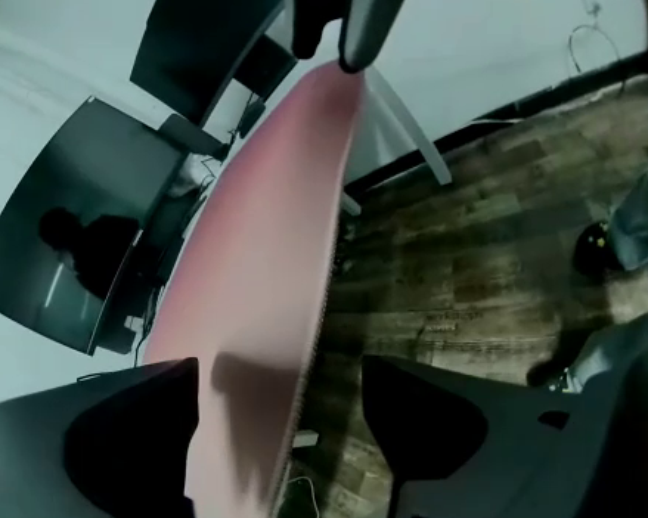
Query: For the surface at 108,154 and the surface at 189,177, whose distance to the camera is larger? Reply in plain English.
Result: As for the surface at 108,154 and the surface at 189,177, the farther away is the surface at 189,177.
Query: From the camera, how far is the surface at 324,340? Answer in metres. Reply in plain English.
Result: From the viewpoint of this photo, the surface at 324,340 is 1.050 m away.
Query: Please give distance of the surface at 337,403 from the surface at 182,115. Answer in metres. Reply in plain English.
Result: The vector from the surface at 337,403 to the surface at 182,115 has a length of 1.249 m.
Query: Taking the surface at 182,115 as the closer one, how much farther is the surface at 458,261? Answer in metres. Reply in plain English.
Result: How much farther the surface at 458,261 is than the surface at 182,115 from the camera: 0.222 m.
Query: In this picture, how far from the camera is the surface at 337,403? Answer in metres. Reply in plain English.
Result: In camera coordinates, the surface at 337,403 has a depth of 0.859 m.
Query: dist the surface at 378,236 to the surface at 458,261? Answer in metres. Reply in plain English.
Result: Taking depth into account, the surface at 378,236 and the surface at 458,261 are 0.403 m apart.
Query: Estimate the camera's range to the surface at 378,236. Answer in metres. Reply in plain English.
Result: The picture puts the surface at 378,236 at a depth of 1.099 m.
